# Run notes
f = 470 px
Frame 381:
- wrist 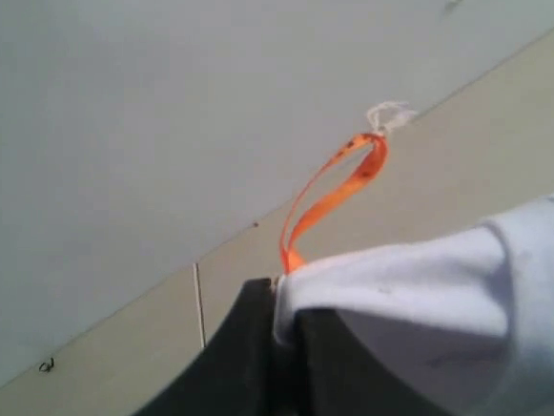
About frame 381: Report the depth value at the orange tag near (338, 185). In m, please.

roughly 0.675 m

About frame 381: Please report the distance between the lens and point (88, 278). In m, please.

roughly 0.717 m

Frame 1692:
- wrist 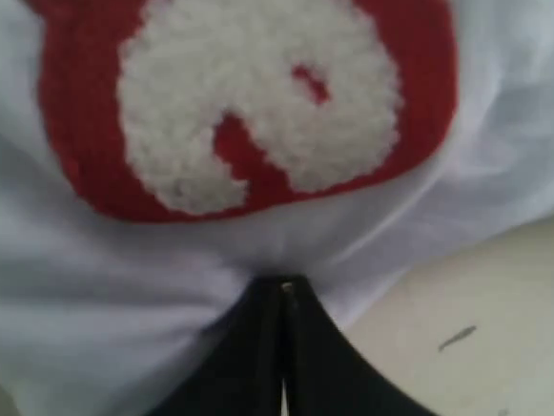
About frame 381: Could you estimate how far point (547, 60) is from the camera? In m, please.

roughly 0.589 m

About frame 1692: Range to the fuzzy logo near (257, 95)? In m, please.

roughly 0.105 m

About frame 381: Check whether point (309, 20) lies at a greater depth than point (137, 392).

no

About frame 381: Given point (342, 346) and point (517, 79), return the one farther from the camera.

point (517, 79)

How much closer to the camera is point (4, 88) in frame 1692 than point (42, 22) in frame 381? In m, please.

0.347 m

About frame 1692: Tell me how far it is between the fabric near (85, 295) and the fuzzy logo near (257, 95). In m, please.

roughly 0.057 m

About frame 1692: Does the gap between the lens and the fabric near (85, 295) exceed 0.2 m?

no

